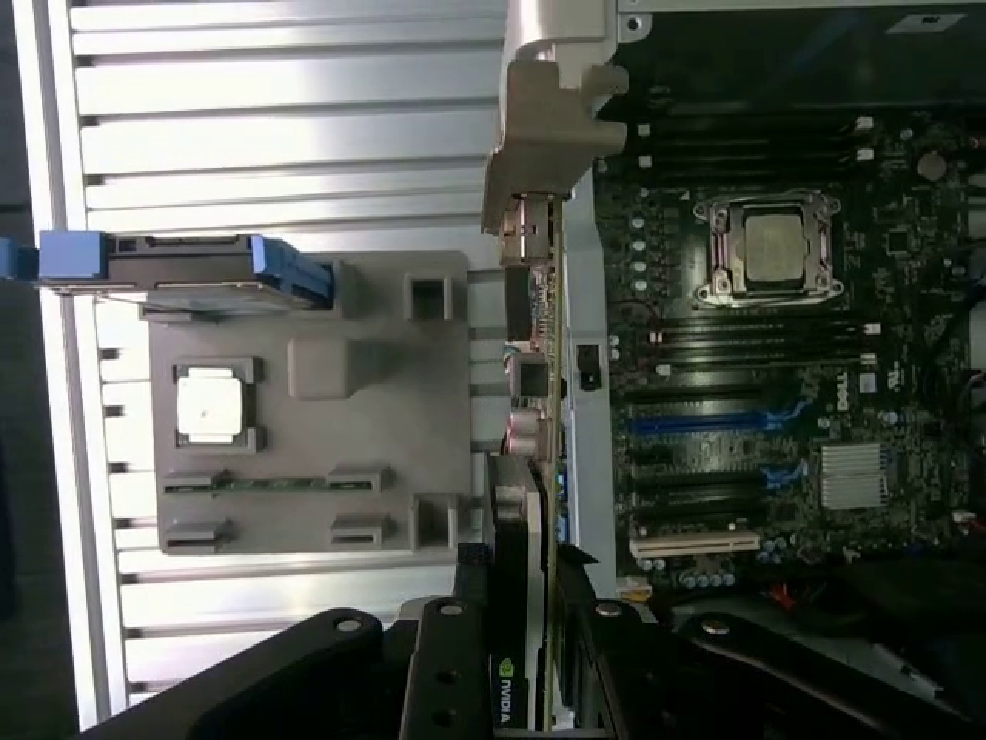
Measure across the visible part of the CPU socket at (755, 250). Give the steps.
Actual size ≈ 8.4 cm
Endpoints: (710, 253), (831, 246)
Apparent size = √((831 − 710)² + (253 − 246)²) = 121 px
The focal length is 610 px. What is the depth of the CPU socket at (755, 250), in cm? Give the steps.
Depth = focal length × actual size ÷ apparent size = 610 × 8.4 ÷ 121 = 42.3 cm
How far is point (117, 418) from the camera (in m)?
0.427
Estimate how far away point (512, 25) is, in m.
0.271
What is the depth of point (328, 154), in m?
0.421
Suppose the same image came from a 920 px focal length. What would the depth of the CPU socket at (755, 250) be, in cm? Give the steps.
Depth = focal length × actual size ÷ apparent size = 920 × 8.4 ÷ 121 = 63.9 cm
